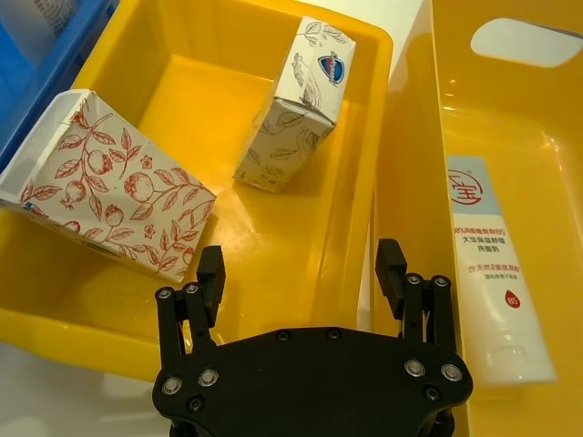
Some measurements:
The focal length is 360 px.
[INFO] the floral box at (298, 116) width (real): 1.4 inches
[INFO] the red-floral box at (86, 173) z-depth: 6.6 inches
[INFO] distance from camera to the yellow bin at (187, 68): 12.0 inches
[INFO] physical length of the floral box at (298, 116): 4.4 inches
